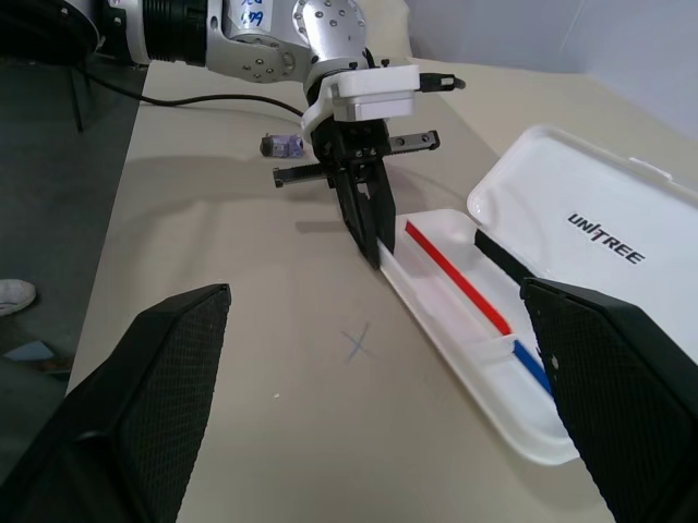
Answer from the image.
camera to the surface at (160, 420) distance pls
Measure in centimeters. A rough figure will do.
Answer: About 6 centimeters.
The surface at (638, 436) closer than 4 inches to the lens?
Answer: Yes.
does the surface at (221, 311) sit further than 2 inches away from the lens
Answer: Yes.
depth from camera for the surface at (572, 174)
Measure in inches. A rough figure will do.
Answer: About 12 inches.
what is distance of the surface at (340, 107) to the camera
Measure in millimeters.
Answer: About 270 millimeters.
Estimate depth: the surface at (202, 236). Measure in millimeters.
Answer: About 336 millimeters.
